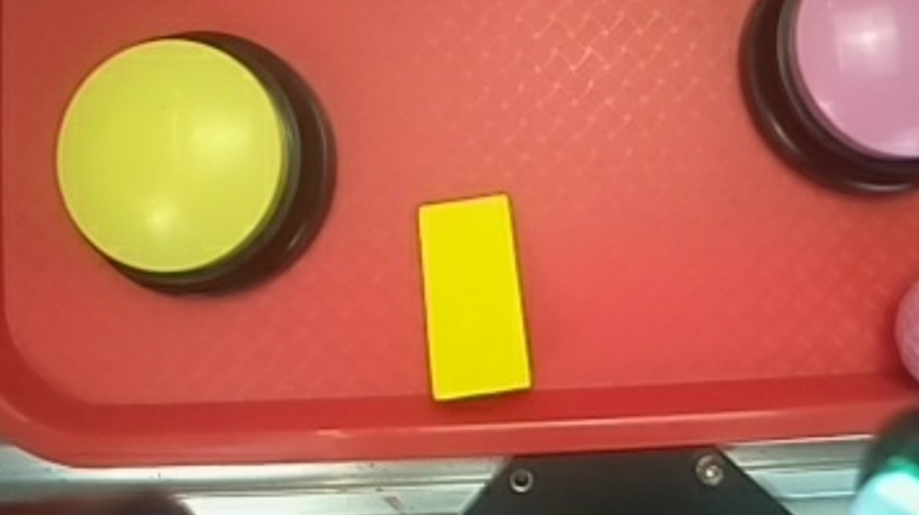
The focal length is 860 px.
(1) Once the picture is given a quarter turn to the right, is the pink button located at <894, 50> positioned lower or higher than the yellow wedge?
(A) higher
(B) lower
Solution: (B) lower
(2) Cutting the print down the middle and keeping only the left piece, would you still have most of the yellow button located at <179, 156>?
(A) no
(B) yes
Solution: (B) yes
(3) Which sits closer to the frame's right border: the pink button located at <894, 50> or the yellow wedge?
(A) the yellow wedge
(B) the pink button
Solution: (B) the pink button
(4) Would panning the wrist camera slightly right bring the yellow button located at <179, 156> nearer the image centre?
(A) yes
(B) no
Solution: (B) no
